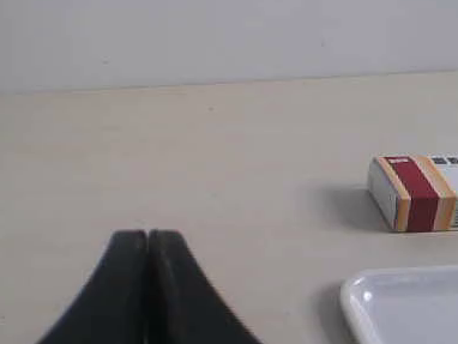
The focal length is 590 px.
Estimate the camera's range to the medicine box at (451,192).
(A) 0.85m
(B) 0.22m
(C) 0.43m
C

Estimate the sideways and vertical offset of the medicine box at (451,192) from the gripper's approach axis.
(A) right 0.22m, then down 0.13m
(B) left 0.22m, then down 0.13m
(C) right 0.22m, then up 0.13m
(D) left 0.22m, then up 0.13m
A

